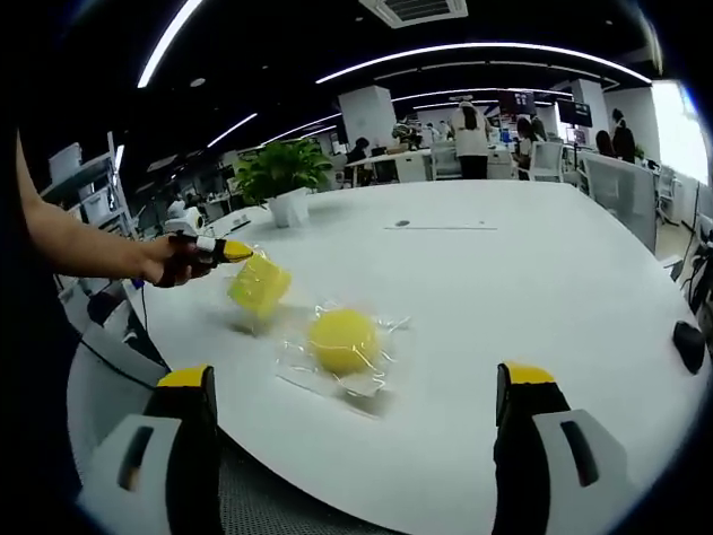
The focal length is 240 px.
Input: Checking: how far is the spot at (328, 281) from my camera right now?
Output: 44.7 cm
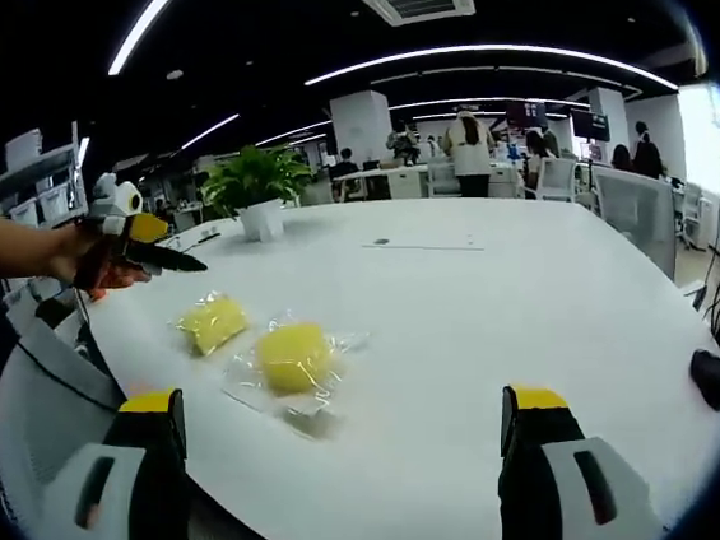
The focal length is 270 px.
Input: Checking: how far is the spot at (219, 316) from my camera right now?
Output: 34.3 cm
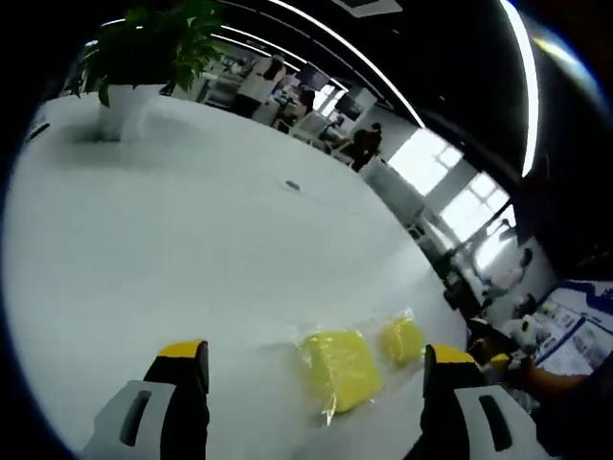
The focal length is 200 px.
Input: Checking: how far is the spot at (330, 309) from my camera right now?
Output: 28.1 cm
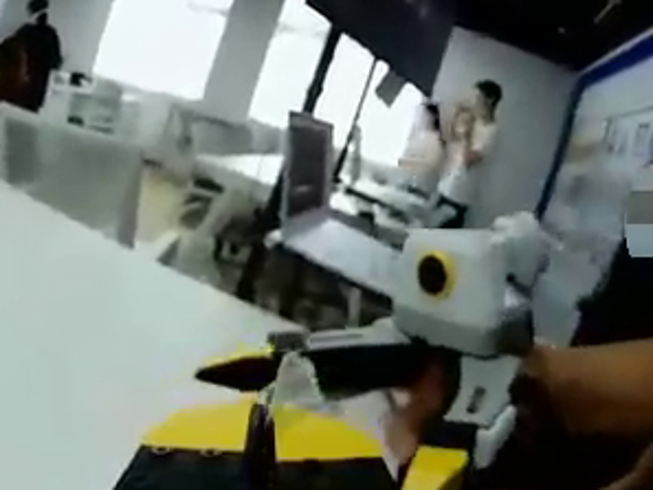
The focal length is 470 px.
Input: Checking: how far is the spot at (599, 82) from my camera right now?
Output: 310.3 cm
